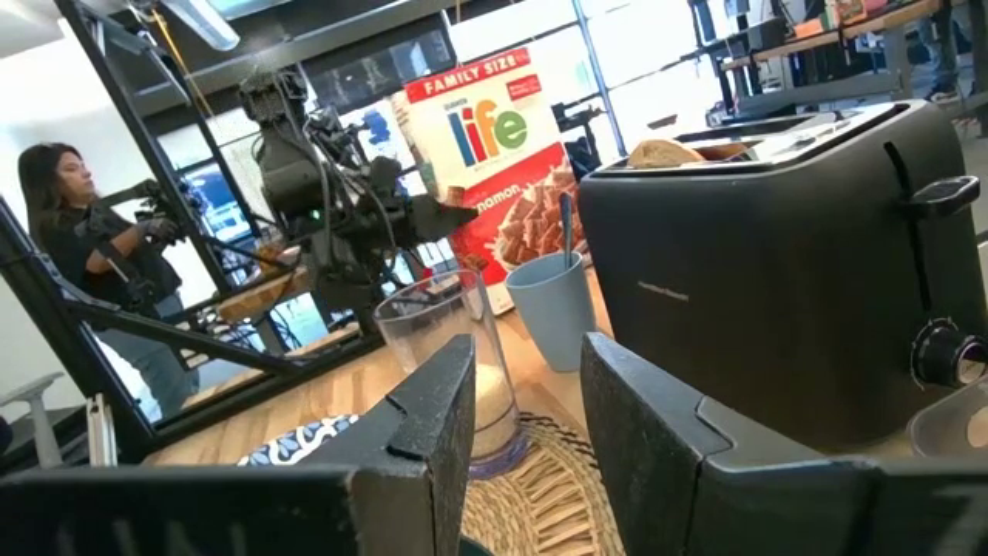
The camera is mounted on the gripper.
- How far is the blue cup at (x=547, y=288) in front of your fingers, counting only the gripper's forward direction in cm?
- 32.3 centimeters
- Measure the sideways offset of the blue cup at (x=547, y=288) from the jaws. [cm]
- Right by 3.8 centimeters
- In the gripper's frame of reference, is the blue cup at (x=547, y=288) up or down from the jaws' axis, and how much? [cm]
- Down by 11.0 centimeters
